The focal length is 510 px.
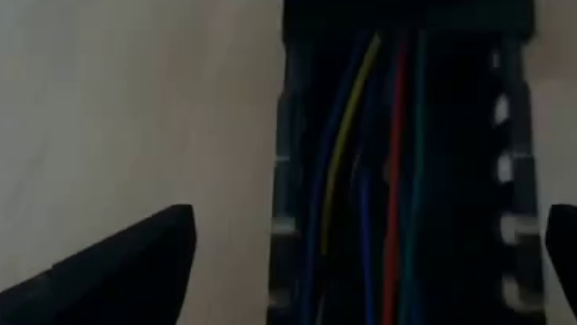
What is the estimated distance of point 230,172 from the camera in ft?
0.478

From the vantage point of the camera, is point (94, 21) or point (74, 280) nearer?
point (74, 280)

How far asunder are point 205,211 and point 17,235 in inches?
2.24

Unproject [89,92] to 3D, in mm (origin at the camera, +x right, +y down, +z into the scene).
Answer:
(-60, -21, 158)

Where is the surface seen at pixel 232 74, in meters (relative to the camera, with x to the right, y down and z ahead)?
(-0.016, -0.026, 0.150)

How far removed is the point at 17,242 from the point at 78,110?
0.042 meters

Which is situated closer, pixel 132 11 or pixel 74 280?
pixel 74 280

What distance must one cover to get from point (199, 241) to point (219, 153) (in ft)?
0.082

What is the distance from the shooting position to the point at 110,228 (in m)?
0.150

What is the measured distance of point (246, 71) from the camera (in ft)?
0.491

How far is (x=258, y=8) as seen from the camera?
15.2cm

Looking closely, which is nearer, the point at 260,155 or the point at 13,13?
the point at 260,155

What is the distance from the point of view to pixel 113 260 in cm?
8.1

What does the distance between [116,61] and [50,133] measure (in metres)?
0.029

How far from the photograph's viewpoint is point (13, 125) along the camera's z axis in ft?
0.528

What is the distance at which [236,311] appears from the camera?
0.456 feet

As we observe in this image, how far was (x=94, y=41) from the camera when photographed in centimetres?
16.1

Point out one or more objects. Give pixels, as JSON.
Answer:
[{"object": "cables", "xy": [393, 167]}]
